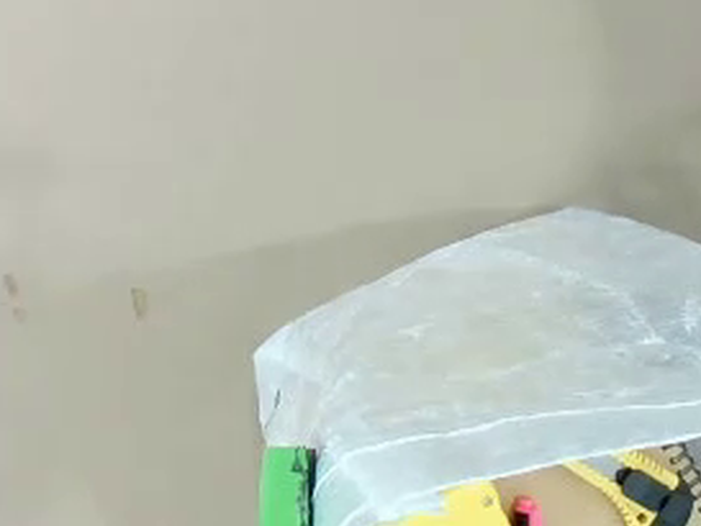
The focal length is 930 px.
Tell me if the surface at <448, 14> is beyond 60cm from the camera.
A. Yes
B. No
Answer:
B
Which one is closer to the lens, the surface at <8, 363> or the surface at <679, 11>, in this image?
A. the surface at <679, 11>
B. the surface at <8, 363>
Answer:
B
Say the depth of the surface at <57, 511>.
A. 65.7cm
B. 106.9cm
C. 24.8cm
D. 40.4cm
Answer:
D
